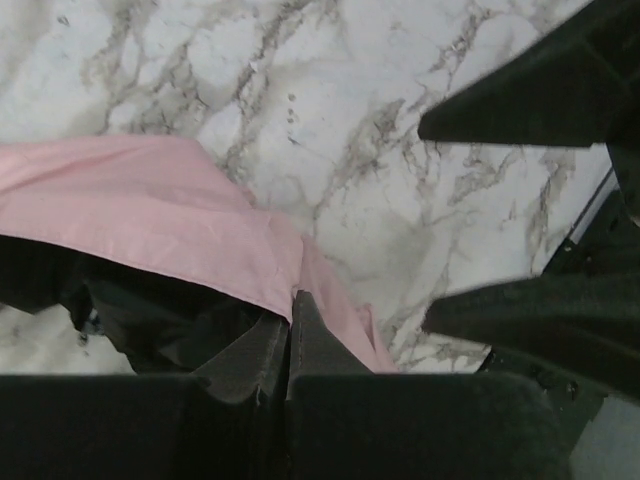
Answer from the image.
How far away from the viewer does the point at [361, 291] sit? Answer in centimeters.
~34.7 centimeters

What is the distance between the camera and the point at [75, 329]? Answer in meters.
~0.279 meters

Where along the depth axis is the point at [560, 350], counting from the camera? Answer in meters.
~0.130 meters

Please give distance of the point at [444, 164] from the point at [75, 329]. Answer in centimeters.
~31.6 centimeters

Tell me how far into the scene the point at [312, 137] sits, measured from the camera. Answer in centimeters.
~34.8 centimeters

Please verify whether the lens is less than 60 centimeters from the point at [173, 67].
yes

